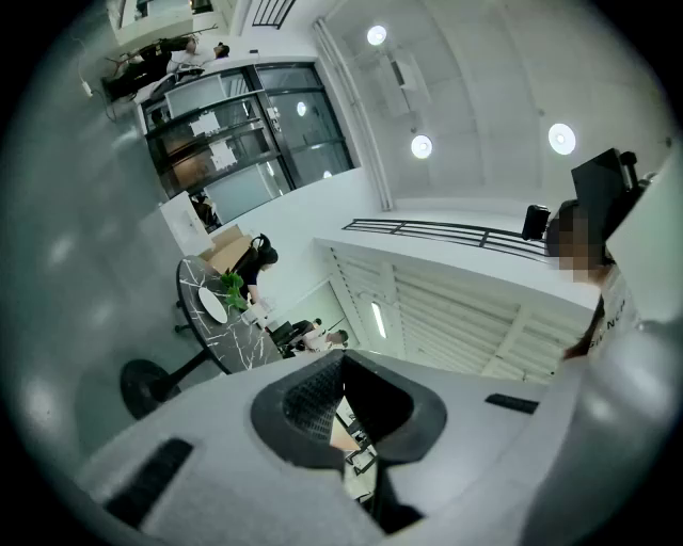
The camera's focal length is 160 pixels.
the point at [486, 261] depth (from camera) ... 1.3 m
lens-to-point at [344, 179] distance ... 3.8 m
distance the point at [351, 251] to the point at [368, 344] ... 4.4 m
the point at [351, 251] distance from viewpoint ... 2.9 m
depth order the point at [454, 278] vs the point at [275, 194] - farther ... the point at [275, 194]
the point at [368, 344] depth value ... 5.8 m
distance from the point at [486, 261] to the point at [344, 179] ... 3.6 m
